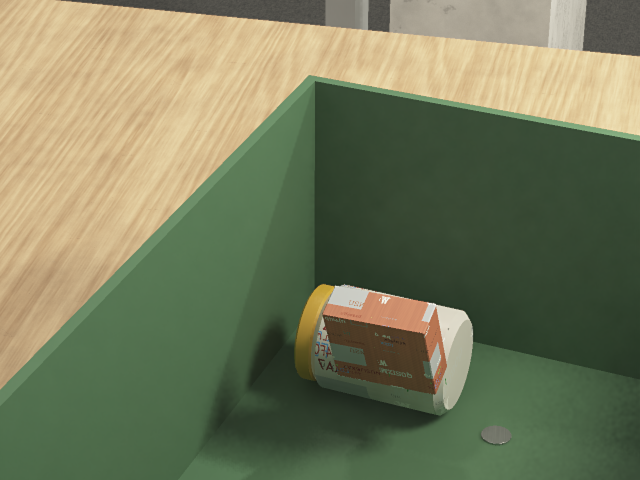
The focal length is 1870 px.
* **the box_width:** 0.3 ft
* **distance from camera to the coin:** 4.8 ft
